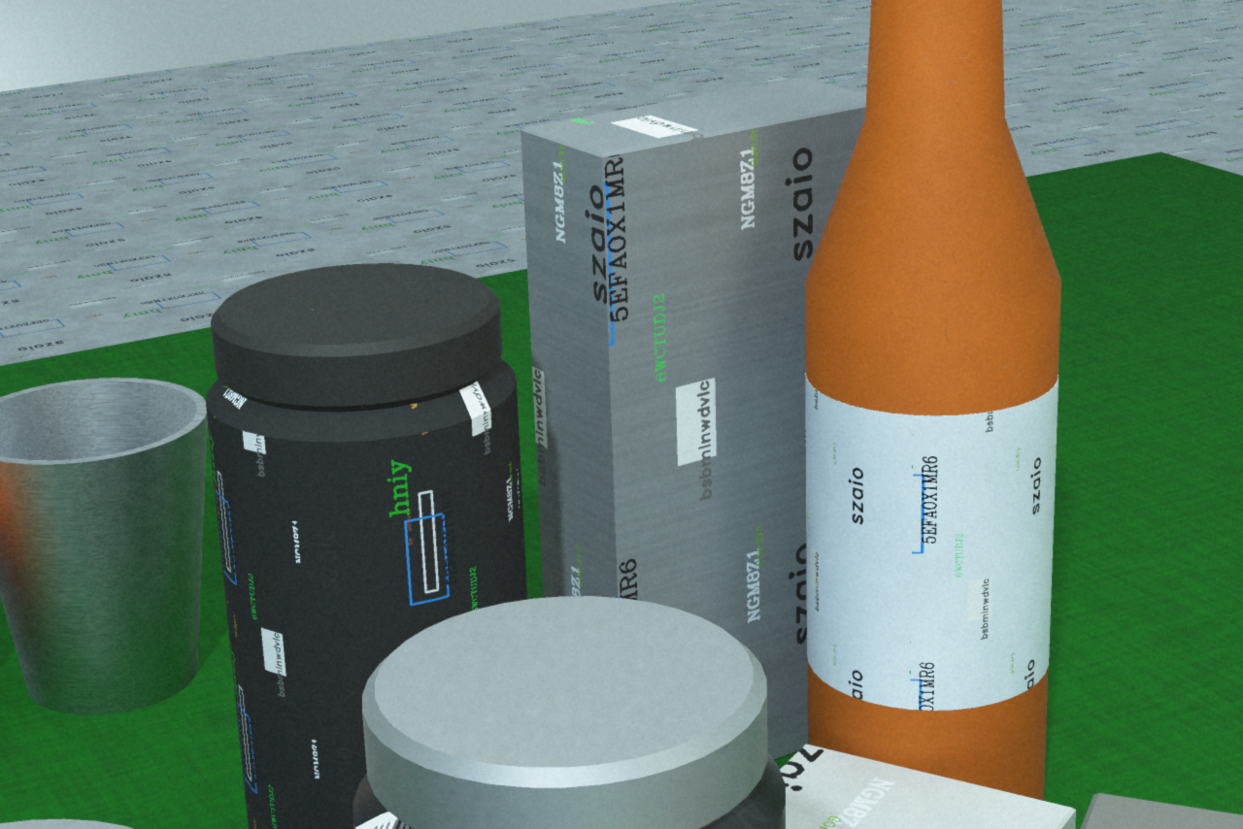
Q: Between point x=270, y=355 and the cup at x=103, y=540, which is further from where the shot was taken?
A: the cup at x=103, y=540
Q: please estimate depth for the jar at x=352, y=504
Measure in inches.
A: 19.5 inches
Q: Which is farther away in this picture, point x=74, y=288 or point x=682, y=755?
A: point x=74, y=288
